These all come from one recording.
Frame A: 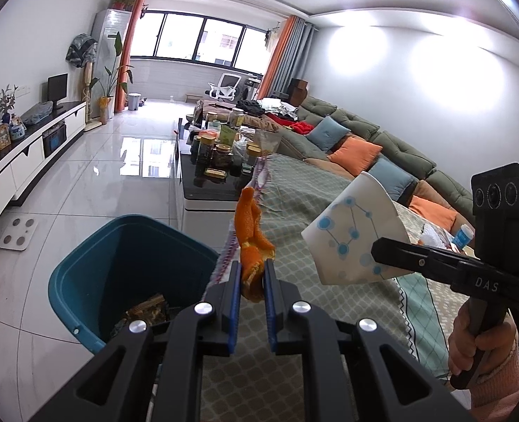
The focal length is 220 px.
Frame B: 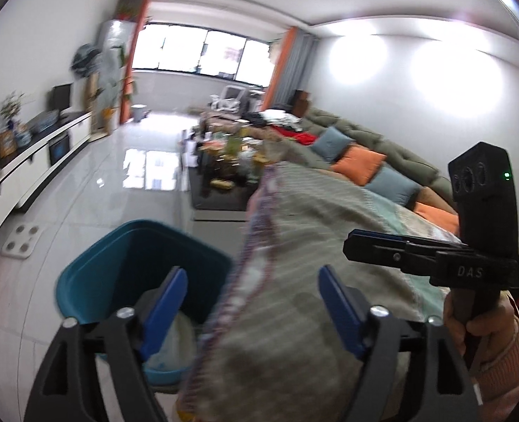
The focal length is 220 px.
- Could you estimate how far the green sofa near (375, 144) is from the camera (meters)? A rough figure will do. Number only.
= 1.9
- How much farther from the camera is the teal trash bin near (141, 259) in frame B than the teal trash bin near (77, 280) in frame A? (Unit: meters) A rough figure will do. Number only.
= 0.1
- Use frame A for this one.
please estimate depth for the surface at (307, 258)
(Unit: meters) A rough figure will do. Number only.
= 0.2
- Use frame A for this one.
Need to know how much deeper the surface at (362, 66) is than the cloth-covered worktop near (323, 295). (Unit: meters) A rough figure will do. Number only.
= 1.9
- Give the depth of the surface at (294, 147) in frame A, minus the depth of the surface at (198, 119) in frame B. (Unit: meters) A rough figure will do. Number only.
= -1.8
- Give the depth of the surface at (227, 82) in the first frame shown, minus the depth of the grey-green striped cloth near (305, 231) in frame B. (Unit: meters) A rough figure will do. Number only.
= 3.2
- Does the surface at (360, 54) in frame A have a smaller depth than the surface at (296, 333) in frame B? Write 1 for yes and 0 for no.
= 0
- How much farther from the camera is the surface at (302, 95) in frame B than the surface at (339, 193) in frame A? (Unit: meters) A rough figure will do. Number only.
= 2.7
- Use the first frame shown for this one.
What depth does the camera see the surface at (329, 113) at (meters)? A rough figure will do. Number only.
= 2.4
